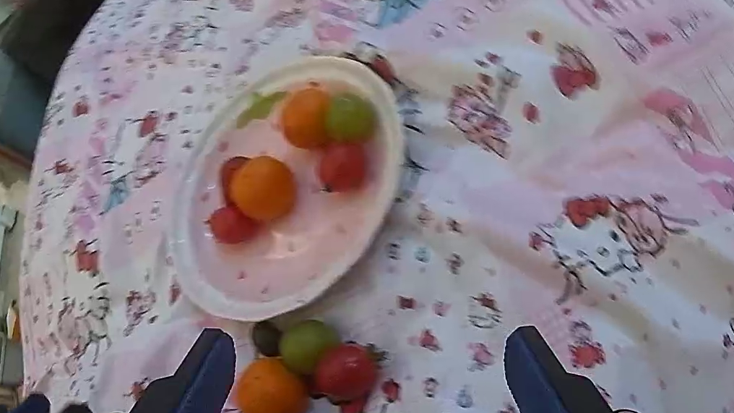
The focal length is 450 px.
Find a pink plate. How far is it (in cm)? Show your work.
Position in the image: (269, 277)
Edge pixels: (219, 315), (353, 61)
Span in pixels = sqrt((353 - 219)^2 + (315 - 61)^2) = 287 px
True span ≈ 19.5 cm
Depth = focal length * true span / span in pixels = 450 * 19.5 / 287 = 30.6 cm
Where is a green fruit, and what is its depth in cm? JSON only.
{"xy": [305, 342], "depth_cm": 23.7}
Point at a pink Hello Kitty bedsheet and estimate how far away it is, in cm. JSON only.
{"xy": [666, 42], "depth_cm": 18.9}
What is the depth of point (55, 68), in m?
0.586
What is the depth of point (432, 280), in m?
0.233
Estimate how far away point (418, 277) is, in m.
0.238
